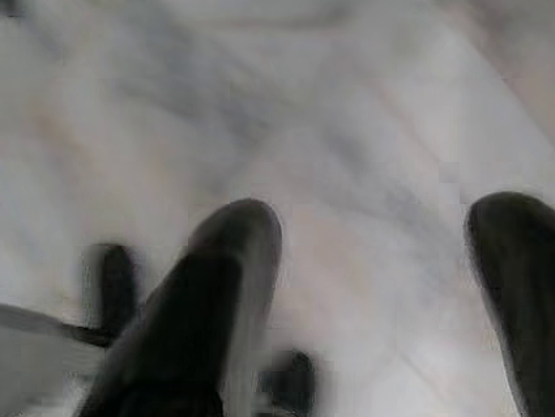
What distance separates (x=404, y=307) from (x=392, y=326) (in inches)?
1.01

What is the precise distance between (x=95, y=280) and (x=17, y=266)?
0.667 feet

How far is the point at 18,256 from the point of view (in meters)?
0.69

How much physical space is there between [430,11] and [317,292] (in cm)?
36.0

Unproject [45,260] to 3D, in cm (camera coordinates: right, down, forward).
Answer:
(-28.9, 6.5, 67.7)

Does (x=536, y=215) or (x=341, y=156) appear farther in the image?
(x=341, y=156)

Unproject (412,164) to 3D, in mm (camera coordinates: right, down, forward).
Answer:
(158, -53, 616)

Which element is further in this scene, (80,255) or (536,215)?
(80,255)

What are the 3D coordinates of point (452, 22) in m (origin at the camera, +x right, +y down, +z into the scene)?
(0.208, -0.221, 0.618)

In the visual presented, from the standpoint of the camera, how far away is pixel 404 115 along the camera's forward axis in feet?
2.03

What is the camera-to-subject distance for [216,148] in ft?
2.12

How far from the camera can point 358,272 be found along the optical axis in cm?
61.9

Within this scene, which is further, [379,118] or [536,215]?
[379,118]

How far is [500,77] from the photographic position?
23.91 inches

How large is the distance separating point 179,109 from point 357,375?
1.263 feet

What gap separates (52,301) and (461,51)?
579 mm

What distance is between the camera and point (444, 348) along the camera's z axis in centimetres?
60.3

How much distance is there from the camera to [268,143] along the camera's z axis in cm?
63.8

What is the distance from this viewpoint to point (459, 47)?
24.22 inches

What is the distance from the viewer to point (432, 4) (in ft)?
2.04

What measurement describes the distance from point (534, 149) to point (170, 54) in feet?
1.50
